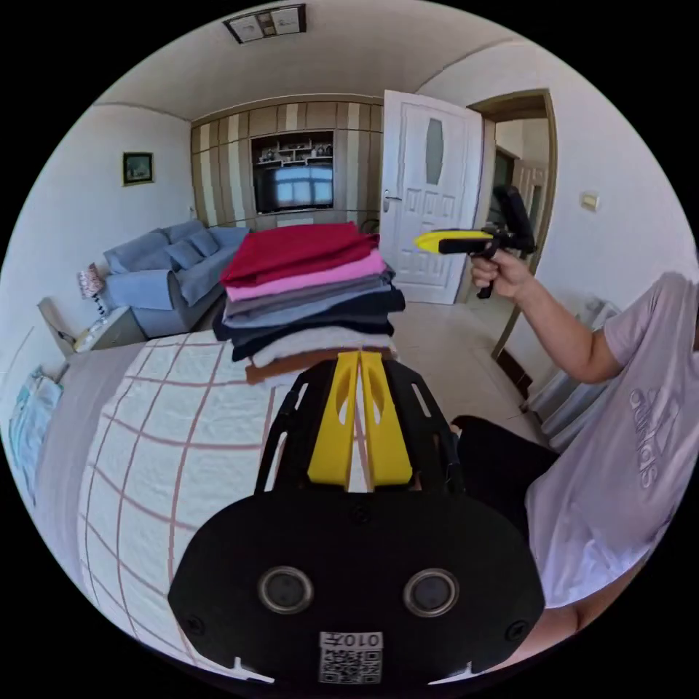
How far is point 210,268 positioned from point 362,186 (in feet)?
7.71

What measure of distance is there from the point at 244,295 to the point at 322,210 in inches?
118.24

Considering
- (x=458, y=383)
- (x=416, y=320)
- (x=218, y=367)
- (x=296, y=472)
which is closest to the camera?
(x=296, y=472)

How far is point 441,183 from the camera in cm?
125.9

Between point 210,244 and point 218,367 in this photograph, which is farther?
point 210,244

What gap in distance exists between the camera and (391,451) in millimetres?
69

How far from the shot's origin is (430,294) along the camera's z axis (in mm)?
2081

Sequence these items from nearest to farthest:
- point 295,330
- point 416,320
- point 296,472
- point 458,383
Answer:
1. point 296,472
2. point 295,330
3. point 458,383
4. point 416,320

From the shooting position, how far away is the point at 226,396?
0.48 m

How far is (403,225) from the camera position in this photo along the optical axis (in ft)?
5.06

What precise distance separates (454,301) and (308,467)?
249.7cm

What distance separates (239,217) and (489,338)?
3.56 m

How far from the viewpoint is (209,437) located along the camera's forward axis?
1.281 ft

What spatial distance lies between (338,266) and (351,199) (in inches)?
119.58

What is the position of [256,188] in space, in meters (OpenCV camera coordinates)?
(-1.341, -2.348, 2.087)

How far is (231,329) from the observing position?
359mm

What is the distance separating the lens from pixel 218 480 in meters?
0.32

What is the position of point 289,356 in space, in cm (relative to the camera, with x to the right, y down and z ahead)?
(-14.4, 0.0, 45.4)

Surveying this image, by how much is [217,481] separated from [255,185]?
10.879 ft

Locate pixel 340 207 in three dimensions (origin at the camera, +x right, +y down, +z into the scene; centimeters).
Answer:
(-17.5, -220.7, 254.1)

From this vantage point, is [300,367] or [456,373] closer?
[300,367]

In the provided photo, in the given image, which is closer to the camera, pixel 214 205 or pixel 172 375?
pixel 172 375

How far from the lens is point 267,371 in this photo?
460mm
